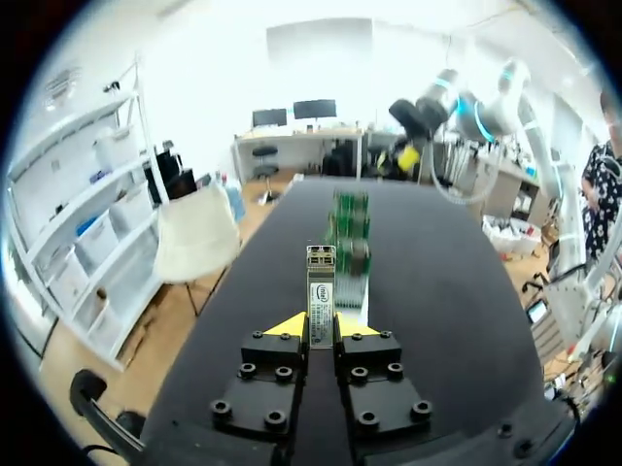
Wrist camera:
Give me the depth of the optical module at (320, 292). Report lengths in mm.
114 millimetres

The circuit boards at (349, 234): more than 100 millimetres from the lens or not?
yes

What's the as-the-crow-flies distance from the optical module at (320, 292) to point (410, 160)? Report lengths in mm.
334 millimetres

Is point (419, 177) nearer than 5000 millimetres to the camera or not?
yes

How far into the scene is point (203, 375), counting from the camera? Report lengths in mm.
230 millimetres

